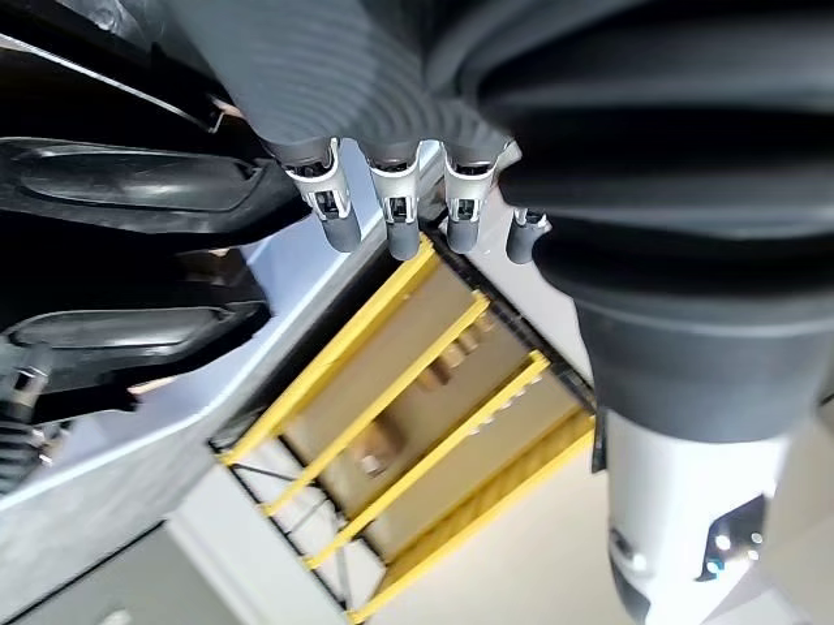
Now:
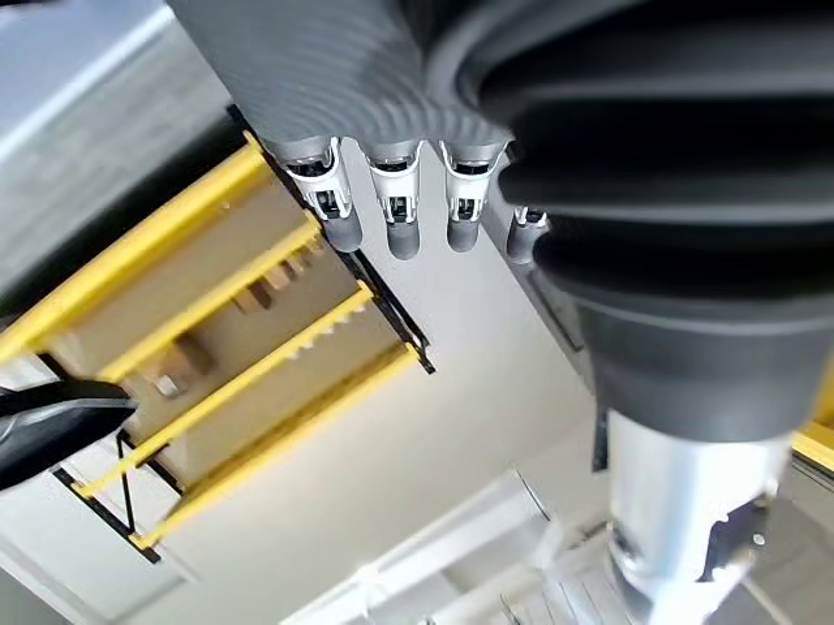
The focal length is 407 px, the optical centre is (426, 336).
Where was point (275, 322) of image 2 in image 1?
[456, 398]
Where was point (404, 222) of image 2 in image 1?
on the gripper
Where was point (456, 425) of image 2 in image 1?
hidden
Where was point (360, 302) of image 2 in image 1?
[535, 374]
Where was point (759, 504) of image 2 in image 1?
on the gripper
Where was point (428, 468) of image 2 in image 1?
hidden
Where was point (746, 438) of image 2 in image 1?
on the gripper
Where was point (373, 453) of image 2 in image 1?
[567, 536]
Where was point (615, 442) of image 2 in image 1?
on the gripper
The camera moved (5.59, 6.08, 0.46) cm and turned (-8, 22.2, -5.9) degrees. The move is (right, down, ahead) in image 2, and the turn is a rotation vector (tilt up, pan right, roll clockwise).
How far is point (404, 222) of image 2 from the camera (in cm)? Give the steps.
Match in image 1: it moves with the camera, so can't triangulate
Estimated depth ≈ 18.2 cm
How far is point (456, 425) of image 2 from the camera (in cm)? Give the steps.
Match in image 1: hidden, so can't triangulate
Estimated depth ≈ 211.8 cm
